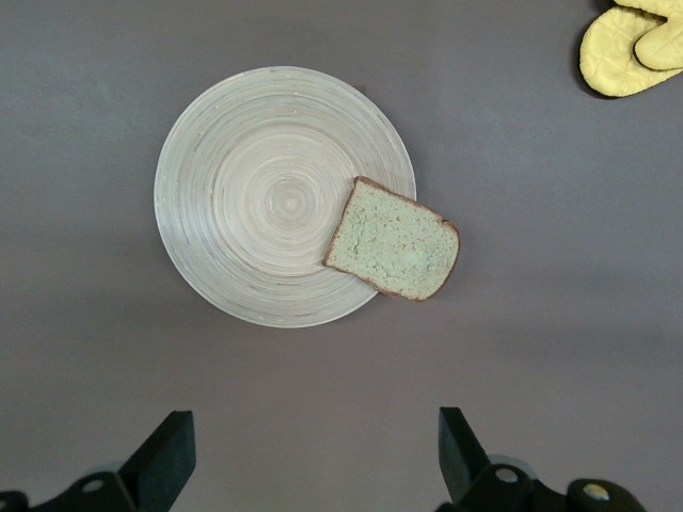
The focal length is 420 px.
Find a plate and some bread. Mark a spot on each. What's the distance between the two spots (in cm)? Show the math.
Plate: pixel (261, 157), depth ≈ 50.0 cm
Bread: pixel (390, 240), depth ≈ 47.8 cm
Offset across the image ≈ 18.3 cm
Depth offset = 50.0 − 47.8 = 2.2 cm
Total distance = √(offset across the image² + depth offset²) = √(18.3² + 2.2²) = 18.4 cm
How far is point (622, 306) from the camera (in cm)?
55.1
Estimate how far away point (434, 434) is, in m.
0.58
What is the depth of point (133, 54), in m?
0.48
